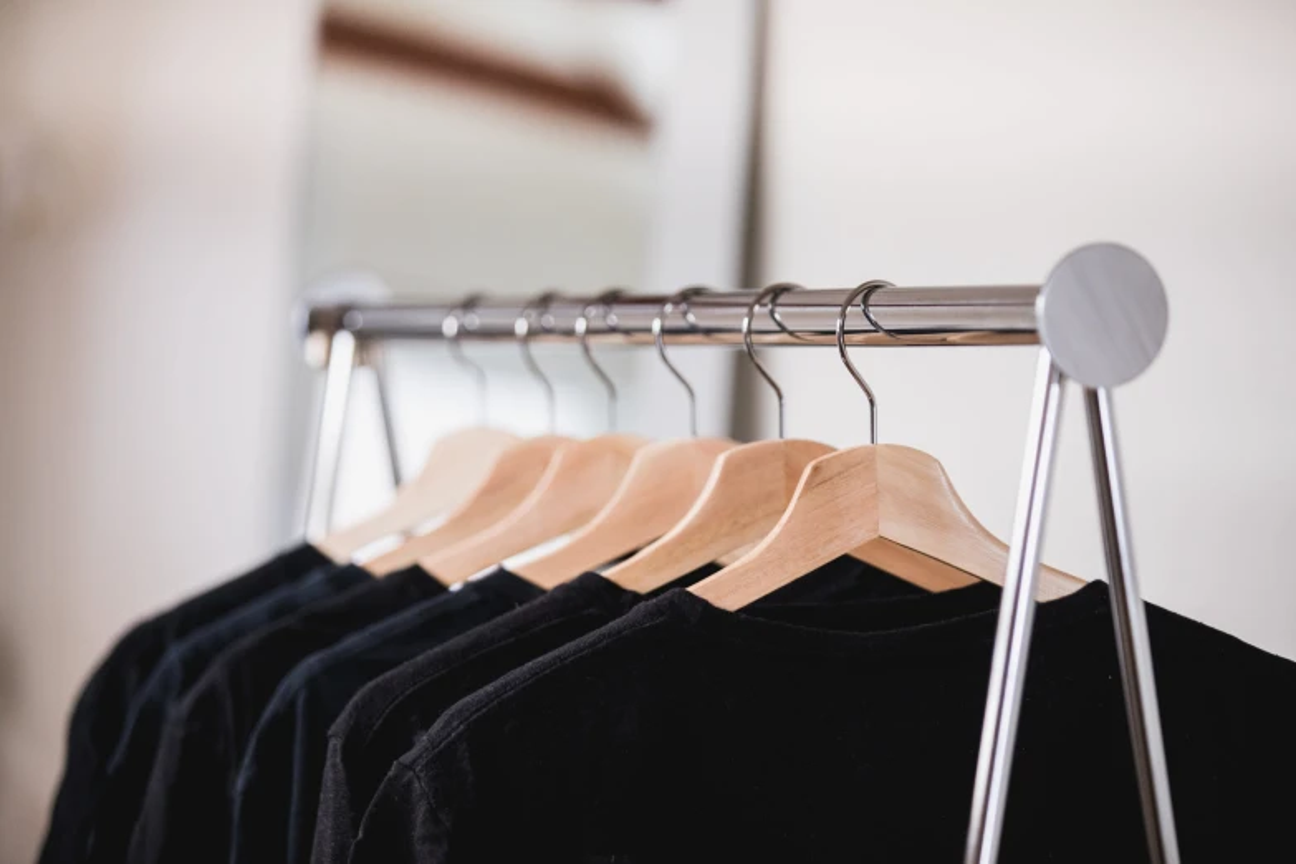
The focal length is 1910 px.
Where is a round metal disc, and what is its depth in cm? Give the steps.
Position in the image: (1103, 315)
Edges: (1099, 386), (1106, 244)
Apparent size = √((1106 − 1099)² + (386 − 244)²) = 142 px
Actual size ≈ 6.4 cm
Distance from the camera = focal length × actual size ÷ apparent size = 1910 × 6.4 ÷ 142 = 86.1 cm
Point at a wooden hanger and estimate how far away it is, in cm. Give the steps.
Position in the image: (873, 522)
Edges: (691, 588), (1081, 581)
Apparent size = √((1081 − 691)² + (588 − 581)²) = 390 px
Actual size ≈ 19.9 cm
Distance from the camera = focal length × actual size ÷ apparent size = 1910 × 19.9 ÷ 390 = 97.5 cm
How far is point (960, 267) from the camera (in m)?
1.38
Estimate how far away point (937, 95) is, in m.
1.41
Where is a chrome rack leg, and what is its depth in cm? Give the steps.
Position in the image: (1013, 621)
Edges: (979, 859), (1048, 353)
Apparent size = √((1048 − 979)² + (859 − 353)²) = 511 px
Actual size ≈ 22.8 cm
Distance from the camera = focal length × actual size ÷ apparent size = 1910 × 22.8 ÷ 511 = 85.2 cm
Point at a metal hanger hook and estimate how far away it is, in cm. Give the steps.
Position in the image: (846, 356)
Edges: (856, 288), (869, 442)
Apparent size = √((869 − 856)² + (442 − 288)²) = 155 px
Actual size ≈ 7.9 cm
Distance from the camera = focal length × actual size ÷ apparent size = 1910 × 7.9 ÷ 155 = 97.3 cm
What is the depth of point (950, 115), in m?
1.40
